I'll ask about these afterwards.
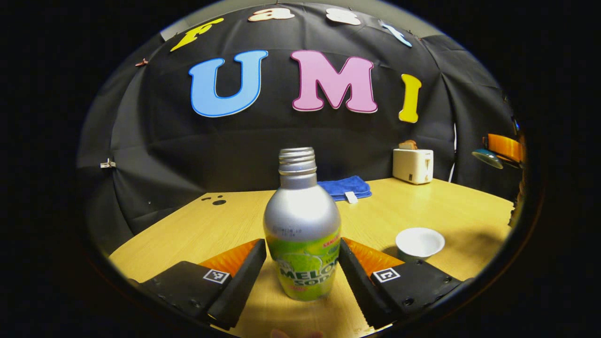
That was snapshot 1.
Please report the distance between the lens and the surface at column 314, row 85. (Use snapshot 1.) 43.6 cm.
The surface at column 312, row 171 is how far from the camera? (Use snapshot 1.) 10.6 cm.
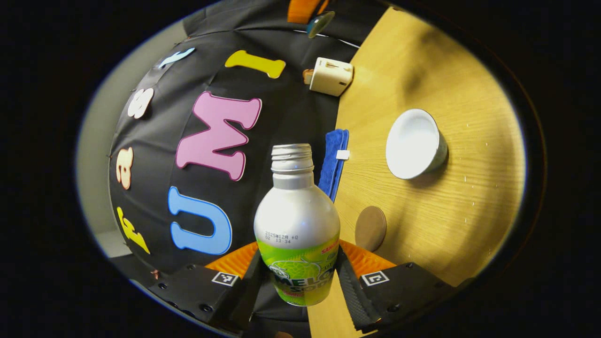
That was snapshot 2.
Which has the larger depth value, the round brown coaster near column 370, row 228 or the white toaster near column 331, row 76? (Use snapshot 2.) The white toaster.
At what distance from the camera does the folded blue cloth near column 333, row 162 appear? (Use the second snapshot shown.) 48.4 cm.
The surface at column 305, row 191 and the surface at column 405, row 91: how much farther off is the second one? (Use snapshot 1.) 36.0 cm.
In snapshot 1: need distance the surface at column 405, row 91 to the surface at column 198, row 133 89.8 cm.
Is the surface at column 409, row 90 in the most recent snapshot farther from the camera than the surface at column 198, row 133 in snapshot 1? No.
